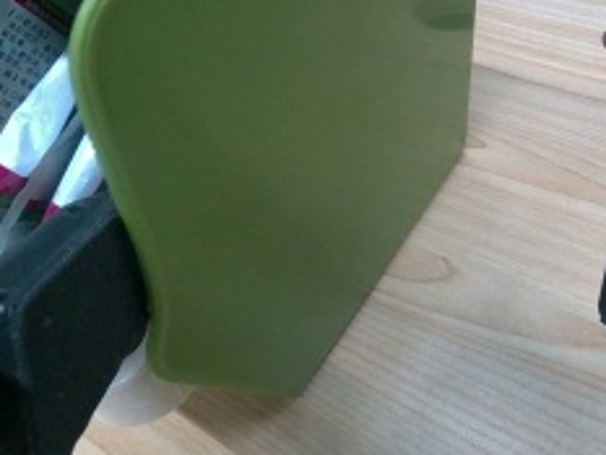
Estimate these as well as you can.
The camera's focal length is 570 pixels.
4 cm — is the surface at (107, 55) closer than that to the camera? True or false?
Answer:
false
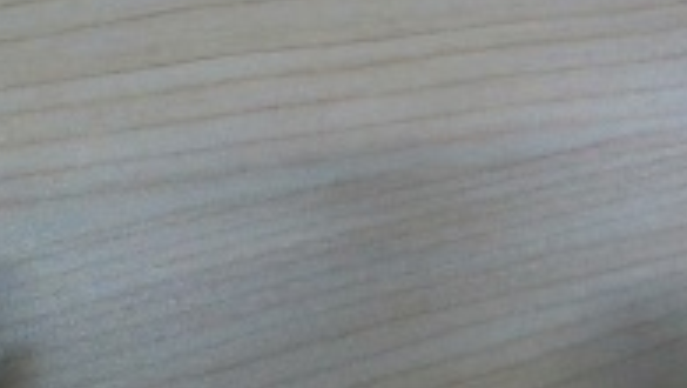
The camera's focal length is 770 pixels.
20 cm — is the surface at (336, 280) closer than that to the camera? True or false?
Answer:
true
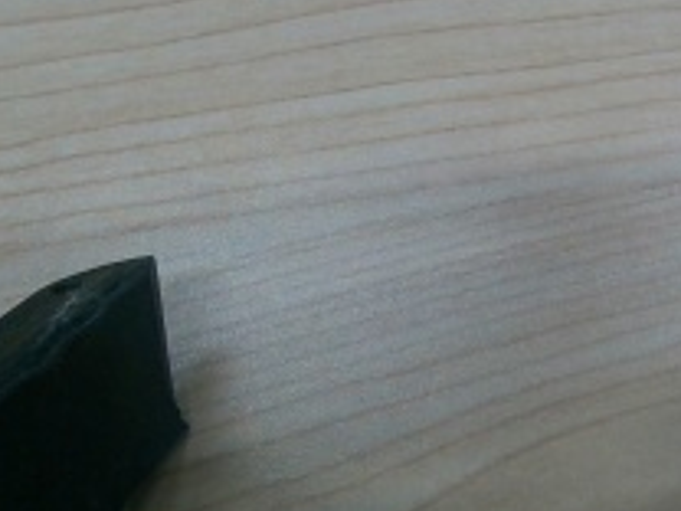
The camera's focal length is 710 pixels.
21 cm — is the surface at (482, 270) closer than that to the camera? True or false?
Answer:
true
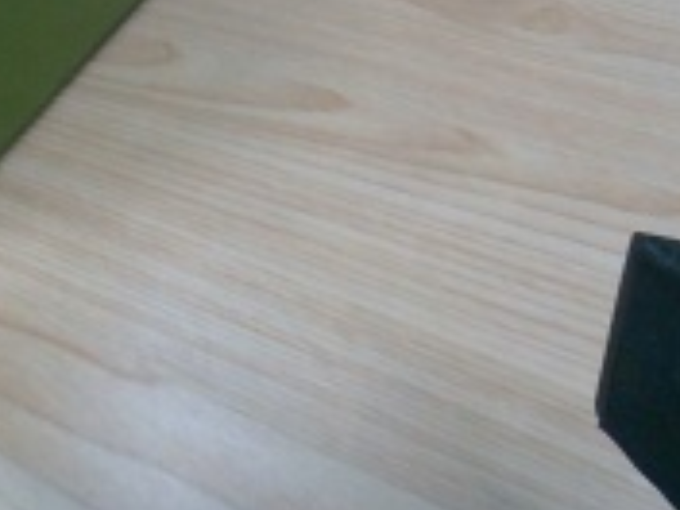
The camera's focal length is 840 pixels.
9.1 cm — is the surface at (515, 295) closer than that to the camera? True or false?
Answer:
false
